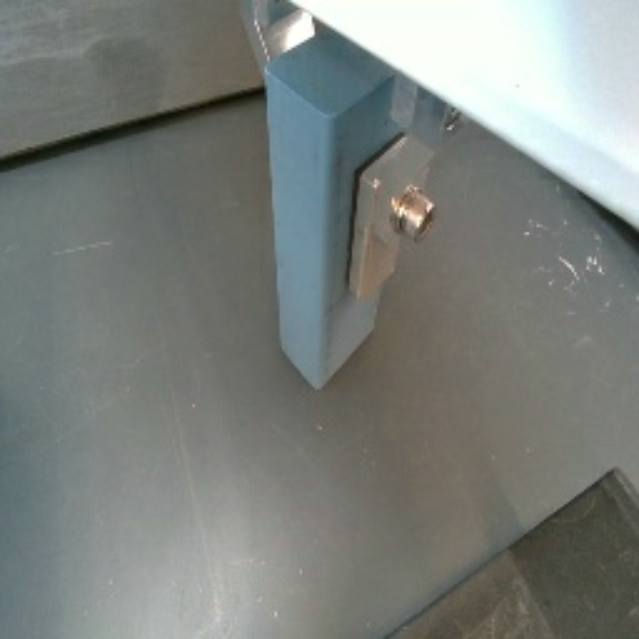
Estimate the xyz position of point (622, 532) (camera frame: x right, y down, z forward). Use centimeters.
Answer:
(9.4, 4.8, 11.7)

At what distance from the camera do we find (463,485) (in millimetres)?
156

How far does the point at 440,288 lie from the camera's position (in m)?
0.201

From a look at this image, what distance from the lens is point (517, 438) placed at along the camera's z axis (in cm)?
16.5

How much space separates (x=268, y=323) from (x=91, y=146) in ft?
0.521

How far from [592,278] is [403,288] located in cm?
10.4

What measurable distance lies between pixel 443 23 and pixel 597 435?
0.519 feet

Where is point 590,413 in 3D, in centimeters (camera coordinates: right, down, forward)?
(12.3, 3.0, 17.1)

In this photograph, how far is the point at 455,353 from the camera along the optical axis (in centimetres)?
18.4

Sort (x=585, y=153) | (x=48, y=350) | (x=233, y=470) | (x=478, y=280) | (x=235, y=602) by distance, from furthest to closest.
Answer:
(x=478, y=280) → (x=48, y=350) → (x=233, y=470) → (x=235, y=602) → (x=585, y=153)

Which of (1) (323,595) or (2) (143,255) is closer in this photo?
(1) (323,595)

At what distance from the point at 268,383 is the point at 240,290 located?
4.3 centimetres

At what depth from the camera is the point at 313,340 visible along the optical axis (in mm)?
161

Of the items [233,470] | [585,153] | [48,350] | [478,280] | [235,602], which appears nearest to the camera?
[585,153]

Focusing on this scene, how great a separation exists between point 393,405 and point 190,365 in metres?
0.092

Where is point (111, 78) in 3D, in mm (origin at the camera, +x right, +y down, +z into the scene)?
(-125, -114, 241)

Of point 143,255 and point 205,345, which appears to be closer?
point 205,345

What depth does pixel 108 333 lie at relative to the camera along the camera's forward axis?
18.5 cm

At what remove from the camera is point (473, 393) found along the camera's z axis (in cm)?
17.5

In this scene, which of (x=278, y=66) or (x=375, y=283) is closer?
(x=278, y=66)

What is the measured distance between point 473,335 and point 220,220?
14.1cm

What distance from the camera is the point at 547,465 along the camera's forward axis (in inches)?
6.30

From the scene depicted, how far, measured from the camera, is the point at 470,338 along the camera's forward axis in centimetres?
18.8
